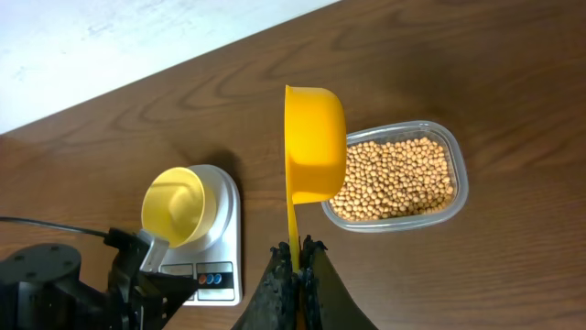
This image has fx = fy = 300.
In this image, the depth of the spot at [549, 119] is roughly 14 inches.
When the spot at [552, 97] and the spot at [320, 24] are compared by camera distance, the farther is the spot at [320, 24].
The depth of the spot at [249, 81] is 22 inches.
The spot at [395, 207] appears at a camera distance of 13 inches.
